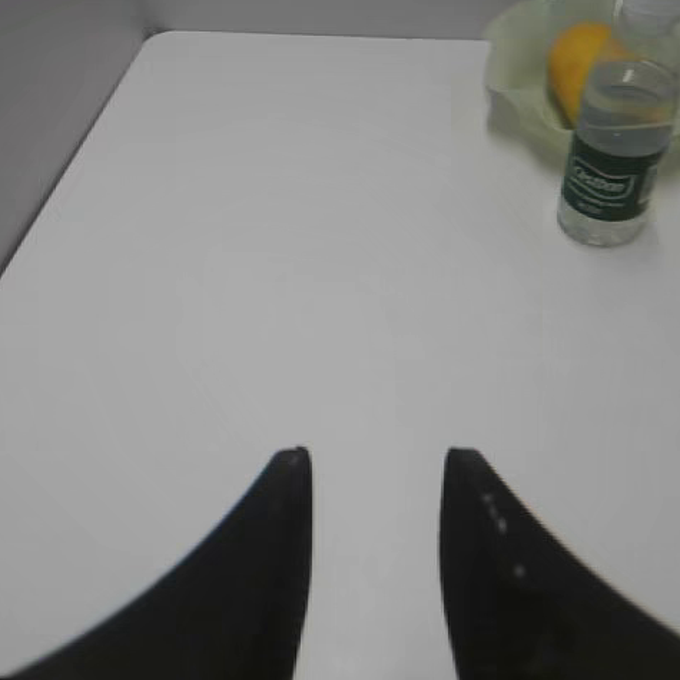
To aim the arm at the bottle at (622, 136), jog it 15.3 centimeters to the right and 1.7 centimeters up.
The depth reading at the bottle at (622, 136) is 42.5 centimeters.
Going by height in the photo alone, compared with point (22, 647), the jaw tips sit higher.
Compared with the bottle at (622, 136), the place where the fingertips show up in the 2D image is lower.
